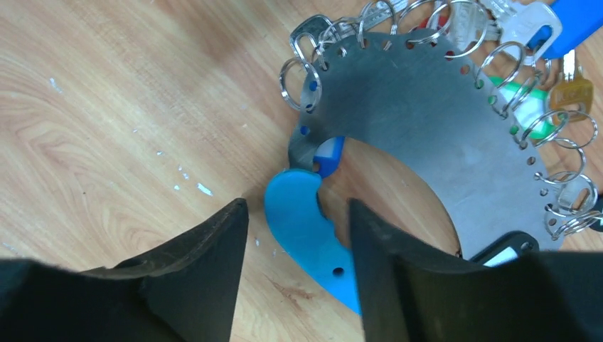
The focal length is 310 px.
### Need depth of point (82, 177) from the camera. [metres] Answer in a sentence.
From where the picture was taken, point (82, 177) is about 0.145 metres away.

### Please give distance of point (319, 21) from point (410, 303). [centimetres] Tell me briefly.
Straight-line distance, point (319, 21) to point (410, 303): 11.5 centimetres.

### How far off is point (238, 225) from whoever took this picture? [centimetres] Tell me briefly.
Along the camera's viewing axis, point (238, 225) is 12.9 centimetres out.

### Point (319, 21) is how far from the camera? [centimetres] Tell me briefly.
The distance from the camera to point (319, 21) is 13.1 centimetres.

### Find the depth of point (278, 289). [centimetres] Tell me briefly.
Point (278, 289) appears at a camera distance of 16.5 centimetres.

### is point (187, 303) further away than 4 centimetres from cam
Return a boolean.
True

